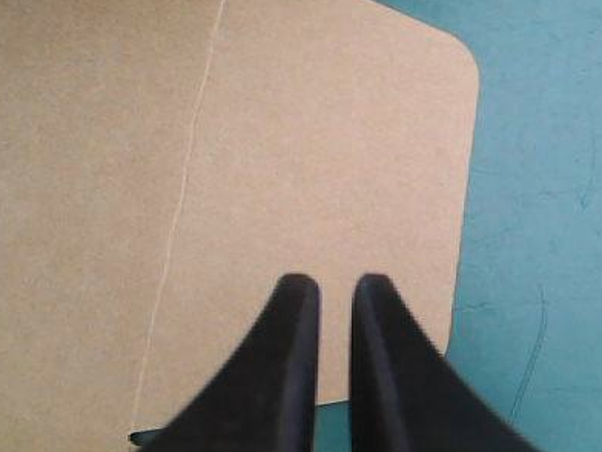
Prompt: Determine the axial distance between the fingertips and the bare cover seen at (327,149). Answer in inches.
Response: 5.8 in.

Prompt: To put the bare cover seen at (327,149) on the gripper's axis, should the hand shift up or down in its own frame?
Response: Down.

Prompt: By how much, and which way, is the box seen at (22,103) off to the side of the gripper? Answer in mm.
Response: Left: 115 mm.

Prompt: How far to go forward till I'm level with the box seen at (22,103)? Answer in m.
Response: 0.166 m.

